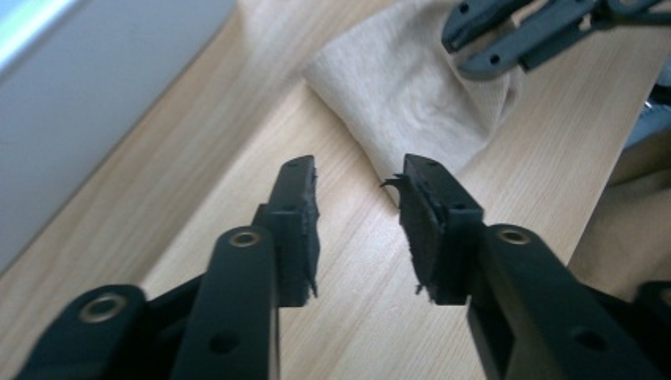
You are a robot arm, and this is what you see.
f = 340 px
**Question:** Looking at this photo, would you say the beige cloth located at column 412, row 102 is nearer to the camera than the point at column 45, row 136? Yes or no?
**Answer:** no

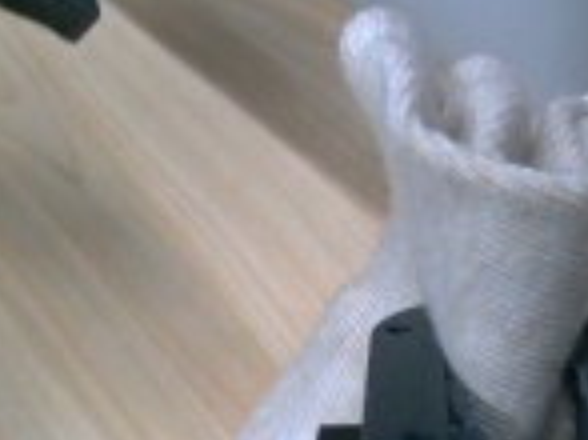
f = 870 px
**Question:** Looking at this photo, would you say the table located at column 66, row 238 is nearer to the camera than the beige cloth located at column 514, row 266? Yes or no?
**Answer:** no

